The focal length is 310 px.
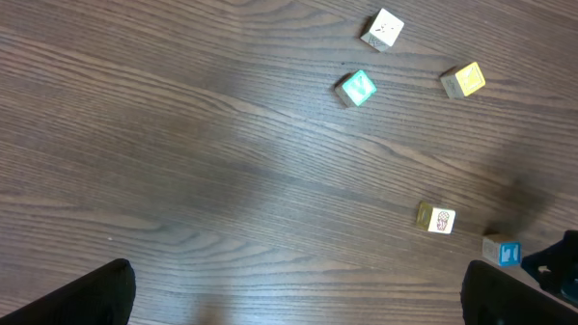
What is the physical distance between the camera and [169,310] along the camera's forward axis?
37.5cm

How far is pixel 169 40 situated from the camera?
33.9 cm

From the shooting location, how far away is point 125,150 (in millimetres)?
347

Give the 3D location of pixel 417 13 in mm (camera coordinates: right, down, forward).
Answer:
(153, -177, 370)

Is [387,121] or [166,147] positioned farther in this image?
[387,121]

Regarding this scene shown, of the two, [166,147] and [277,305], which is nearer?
[166,147]

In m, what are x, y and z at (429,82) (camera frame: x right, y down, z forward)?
(0.173, -0.098, 0.383)

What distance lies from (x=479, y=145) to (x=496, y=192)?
0.235ft

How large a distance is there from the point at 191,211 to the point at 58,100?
18.2cm

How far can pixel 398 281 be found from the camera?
411mm

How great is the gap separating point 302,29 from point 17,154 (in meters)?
0.335

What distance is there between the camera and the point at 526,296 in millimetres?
68

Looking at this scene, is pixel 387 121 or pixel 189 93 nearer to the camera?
pixel 189 93

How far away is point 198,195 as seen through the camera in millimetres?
363

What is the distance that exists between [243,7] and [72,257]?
1.114ft

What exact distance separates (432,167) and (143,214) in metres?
0.356

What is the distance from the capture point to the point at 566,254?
29.7 cm

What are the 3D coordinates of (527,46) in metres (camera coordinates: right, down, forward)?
(0.304, -0.148, 0.394)

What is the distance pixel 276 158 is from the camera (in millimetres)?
370

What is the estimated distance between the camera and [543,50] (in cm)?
39.7

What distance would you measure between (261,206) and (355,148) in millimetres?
134
